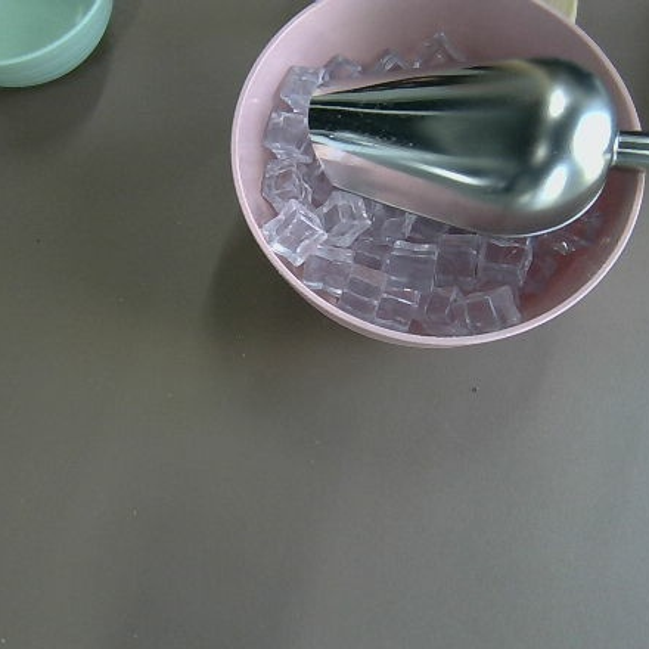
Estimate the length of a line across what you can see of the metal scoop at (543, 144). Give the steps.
True size ≈ 7.7 cm
Edge pixels: (532, 60), (554, 227)
Size in pixels = √((554 − 532)² + (227 − 60)²) = 168 px
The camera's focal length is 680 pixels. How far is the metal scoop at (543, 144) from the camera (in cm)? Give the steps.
Distance from the camera = focal length × true size / size in pixels = 680 × 7.7 / 168 = 31.2 cm
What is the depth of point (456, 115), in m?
0.319
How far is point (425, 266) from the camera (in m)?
0.362
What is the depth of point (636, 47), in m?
0.451
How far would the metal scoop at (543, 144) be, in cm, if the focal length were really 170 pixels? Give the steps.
Distance from the camera = focal length × true size / size in pixels = 170 × 7.7 / 168 = 7.8 cm
